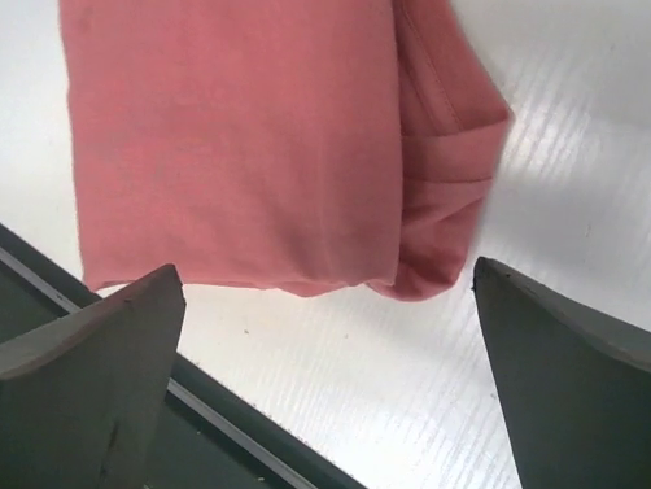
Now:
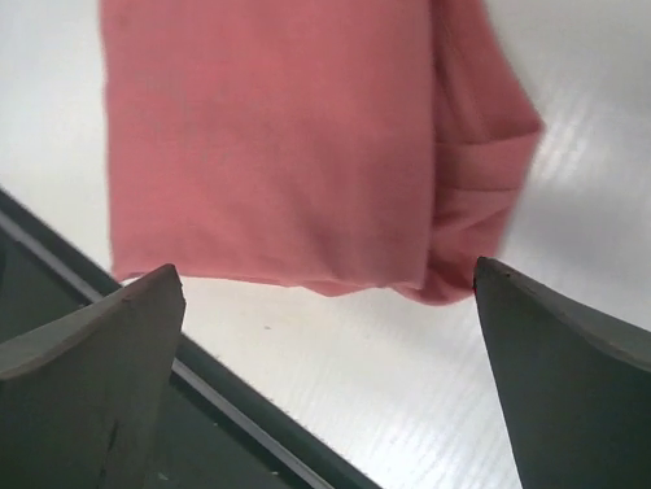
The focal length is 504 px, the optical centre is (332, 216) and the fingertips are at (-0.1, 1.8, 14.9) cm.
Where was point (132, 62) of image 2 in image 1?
[95, 66]
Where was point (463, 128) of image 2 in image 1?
[431, 120]
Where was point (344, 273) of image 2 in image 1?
[317, 272]
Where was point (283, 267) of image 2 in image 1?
[256, 270]
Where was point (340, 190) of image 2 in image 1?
[308, 188]
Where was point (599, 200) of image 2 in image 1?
[571, 188]
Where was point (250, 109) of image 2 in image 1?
[215, 110]
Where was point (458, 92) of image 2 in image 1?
[424, 83]
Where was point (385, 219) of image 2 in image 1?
[356, 216]
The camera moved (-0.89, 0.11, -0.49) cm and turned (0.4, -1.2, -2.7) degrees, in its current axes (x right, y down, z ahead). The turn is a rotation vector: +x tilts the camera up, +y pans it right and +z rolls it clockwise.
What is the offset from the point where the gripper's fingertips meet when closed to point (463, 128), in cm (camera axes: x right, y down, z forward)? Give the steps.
Same point in image 1: (431, 120)
Lens distortion: small
Without the rotation = (431, 120) rotated by (-0.4, 1.2, 2.7) degrees = (446, 128)
Disparity in x = 446 - 463 = -17 px
Pixels from centre = 446 - 332 = 114 px
Depth = (focal length * move right - pixels from centre * move ahead) / disparity = (504 * (-0.89) - 114 * (-0.49)) / (-17) = (-448.56 - (-55.86)) / (-17) = -392.7 / (-17) = 23.1 cm
Right of the camera = (x - centre x) * depth / focal length = (463 - 332) * 23.1 / 504 = 6.0 cm
Down from the camera = (y - centre y) * depth / focal length = (128 - 216) * 23.1 / 504 = -4.0 cm
Offset = (right, down, depth) - fingertips = (6.0, -4.0, 23.1) - (-0.1, 1.8, 14.9) = (6.1, -5.8, 8.2) cm
Between the fingers? no
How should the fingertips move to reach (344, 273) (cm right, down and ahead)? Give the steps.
Same point in image 1: (317, 272)
Lens distortion: small
Without the rotation = (317, 272) rotated by (-0.4, 1.2, 2.7) degrees = (325, 275)
Disparity in x = 325 - 344 = -19 px
Pixels from centre = 325 - 332 = -7 px
Depth = (focal length * move right - pixels from centre * move ahead) / disparity = (504 * (-0.89) - (-7) * (-0.49)) / (-19) = (-448.56 - 3.43) / (-19) = -451.99 / (-19) = 23.8 cm
Right of the camera = (x - centre x) * depth / focal length = (344 - 332) * 23.8 / 504 = 0.6 cm
Down from the camera = (y - centre y) * depth / focal length = (273 - 216) * 23.8 / 504 = 2.7 cm
Offset = (right, down, depth) - fingertips = (0.6, 2.7, 23.8) - (-0.1, 1.8, 14.9) = (0.7, 0.9, 8.9) cm
Between the fingers? no
